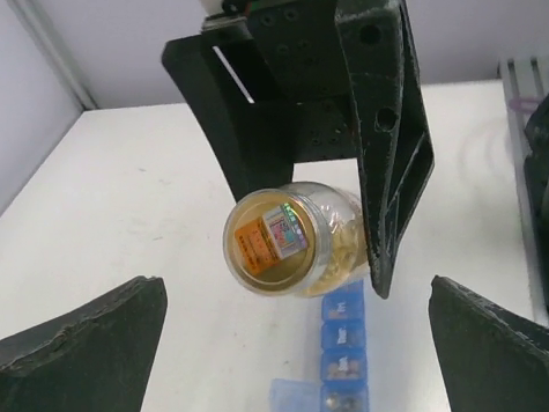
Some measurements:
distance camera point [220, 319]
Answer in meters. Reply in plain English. From the lens, point [220, 319] is about 0.461 meters away.
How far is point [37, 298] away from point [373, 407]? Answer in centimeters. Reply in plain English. Between point [37, 298] and point [373, 407], the distance is 41.4 centimeters.
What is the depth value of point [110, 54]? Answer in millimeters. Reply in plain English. The estimated depth of point [110, 54] from the camera is 794 millimeters.
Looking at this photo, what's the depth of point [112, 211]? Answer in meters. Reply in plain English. The distance between the lens and point [112, 211] is 0.624 meters.
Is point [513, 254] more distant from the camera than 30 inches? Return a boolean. false
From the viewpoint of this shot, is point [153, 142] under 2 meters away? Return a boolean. true
